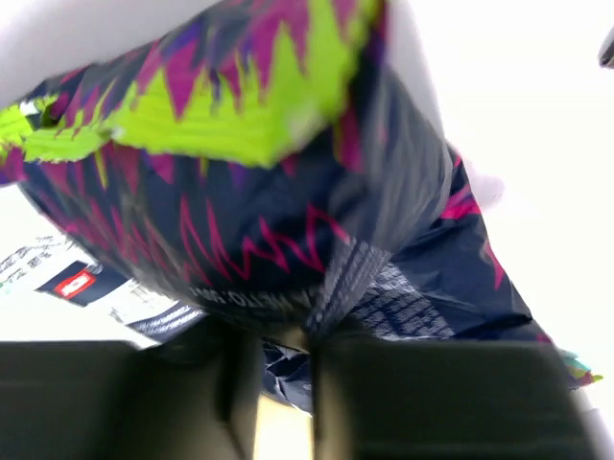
the depth at the spot at pixel (x=337, y=157)?
[A] 144 millimeters
[B] 72 millimeters
[B]
Range to the spot at pixel (x=95, y=181)?
[A] 18 millimeters
[B] 38 millimeters
[C] 82 millimeters
[D] 8 millimeters
[C]
Which has more distance from the camera: the spot at pixel (x=175, y=202) or the spot at pixel (x=443, y=63)?
[A] the spot at pixel (x=443, y=63)
[B] the spot at pixel (x=175, y=202)
[A]
Where along the depth axis is the spot at pixel (x=472, y=103), counting from the camera?
[A] 12 millimeters
[B] 56 millimeters
[C] 122 millimeters
[D] 26 millimeters
[C]
Estimate depth: the spot at pixel (x=298, y=327).
[A] 43 millimeters
[B] 184 millimeters
[C] 89 millimeters
[D] 21 millimeters
[C]
What's the depth to the spot at pixel (x=409, y=37)?
[A] 103 millimeters
[B] 48 millimeters
[A]
